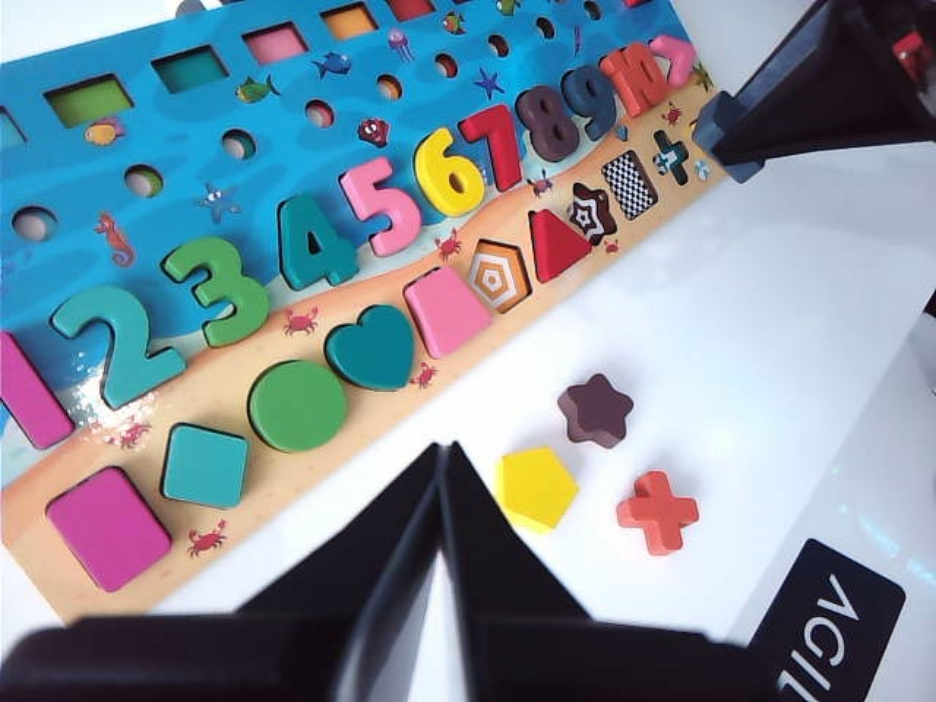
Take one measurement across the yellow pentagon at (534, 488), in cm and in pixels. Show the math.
Actual size ≈ 3.5 cm
Edge pixels: (510, 453), (558, 523)
Apparent size = √((558 − 510)² + (523 − 453)²) = 85 px
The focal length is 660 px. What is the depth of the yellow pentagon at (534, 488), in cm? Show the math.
Depth = focal length × actual size / apparent size = 660 × 3.5 / 85 = 27.2 cm
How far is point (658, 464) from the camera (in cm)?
33.9
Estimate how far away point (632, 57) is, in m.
0.378
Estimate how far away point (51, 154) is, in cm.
21.9
